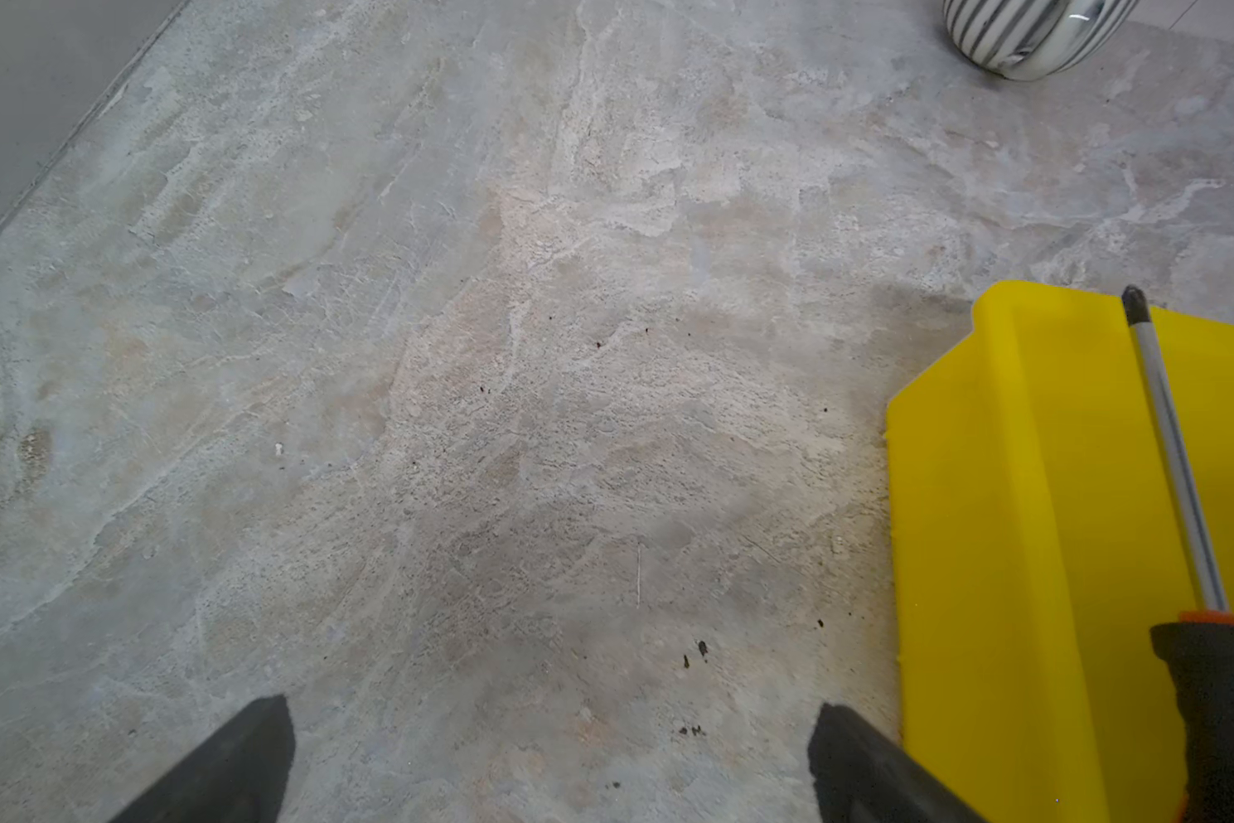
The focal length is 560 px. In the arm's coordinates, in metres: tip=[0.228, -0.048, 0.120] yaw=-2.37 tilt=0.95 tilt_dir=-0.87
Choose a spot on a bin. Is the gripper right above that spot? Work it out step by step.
Bin: pixel (1006, 524)
Spot straight below the gripper: (537, 694)
Error right in the picture ≈ 0.137 m
Error up in the picture ≈ 0.041 m
Picture right, in the arm's axes = (cos(yaw), sin(yaw)) = (cos(-2.37), sin(-2.37)) = (-0.717, -0.697)
Picture up, in the arm's axes = (-sin(yaw), cos(yaw)) = (0.697, -0.717)
Move = error right × picture right + error up × picture up = 0.137 × (-0.717, -0.697) + 0.041 × (0.697, -0.717) = (-0.070, -0.125) m
Goal = tip + move = (0.228, -0.048) + (-0.070, -0.125) = (0.158, -0.173) m
Length of the move = √((-0.070)² + (-0.125)²) = 0.143 m
Lined up (within 0.02 m)? 0.143 ≥ 0.02, so no
